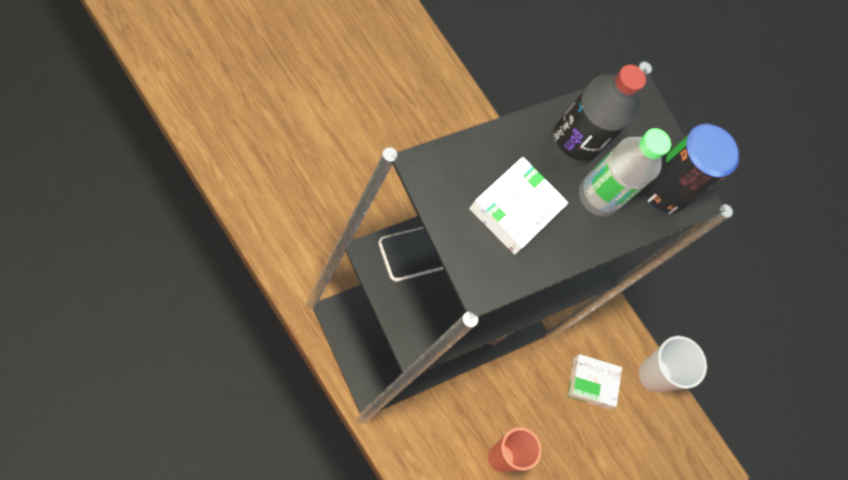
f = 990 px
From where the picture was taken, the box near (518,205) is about 1.1 m away.
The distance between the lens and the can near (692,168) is 1.1 m.
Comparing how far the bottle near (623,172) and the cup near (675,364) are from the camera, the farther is the cup.
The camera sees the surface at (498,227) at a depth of 1.1 m.
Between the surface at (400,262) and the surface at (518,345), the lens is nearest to the surface at (400,262).
